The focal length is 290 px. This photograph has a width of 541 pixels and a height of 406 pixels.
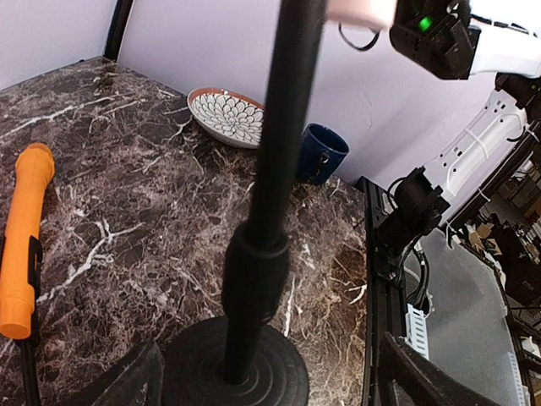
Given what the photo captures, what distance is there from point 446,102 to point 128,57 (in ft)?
2.576

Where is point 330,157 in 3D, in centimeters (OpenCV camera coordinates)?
(11.6, -8.0, 48.8)

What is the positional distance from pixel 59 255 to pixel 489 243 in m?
3.884

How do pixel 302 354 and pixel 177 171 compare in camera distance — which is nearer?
pixel 302 354

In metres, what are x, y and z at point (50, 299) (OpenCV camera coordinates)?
(-0.194, 0.087, 0.204)

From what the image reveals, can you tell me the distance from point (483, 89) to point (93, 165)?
29.60 inches

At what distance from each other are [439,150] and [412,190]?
272 millimetres

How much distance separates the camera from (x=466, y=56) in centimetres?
19.0

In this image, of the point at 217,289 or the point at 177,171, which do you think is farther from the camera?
the point at 177,171

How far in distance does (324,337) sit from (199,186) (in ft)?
0.846

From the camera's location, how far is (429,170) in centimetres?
40.0

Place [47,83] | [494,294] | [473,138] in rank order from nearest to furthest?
[473,138] < [47,83] < [494,294]

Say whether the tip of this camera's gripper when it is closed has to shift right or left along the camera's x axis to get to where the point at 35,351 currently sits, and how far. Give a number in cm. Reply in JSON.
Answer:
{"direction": "left", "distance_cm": 19.2}

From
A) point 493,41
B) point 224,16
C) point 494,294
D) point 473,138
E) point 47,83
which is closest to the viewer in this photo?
point 493,41

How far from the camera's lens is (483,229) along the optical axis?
9.797 feet

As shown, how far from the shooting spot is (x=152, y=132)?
1.454ft

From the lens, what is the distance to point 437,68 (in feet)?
0.675

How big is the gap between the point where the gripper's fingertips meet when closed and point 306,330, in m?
0.237

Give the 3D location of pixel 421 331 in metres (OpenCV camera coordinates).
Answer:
(0.246, 0.197, 0.376)

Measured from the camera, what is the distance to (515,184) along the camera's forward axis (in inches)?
149.09

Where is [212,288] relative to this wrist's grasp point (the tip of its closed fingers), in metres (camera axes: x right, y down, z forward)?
(-0.057, 0.035, 0.205)

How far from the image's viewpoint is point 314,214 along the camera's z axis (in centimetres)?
47.4

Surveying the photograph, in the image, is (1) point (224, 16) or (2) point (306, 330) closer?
(2) point (306, 330)

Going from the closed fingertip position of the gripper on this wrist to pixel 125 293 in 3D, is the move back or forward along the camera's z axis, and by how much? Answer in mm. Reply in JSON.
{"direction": "forward", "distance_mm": 155}

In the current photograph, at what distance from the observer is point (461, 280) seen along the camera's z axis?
547mm

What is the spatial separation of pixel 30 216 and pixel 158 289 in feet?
0.471

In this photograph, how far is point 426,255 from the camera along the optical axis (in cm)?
54.7
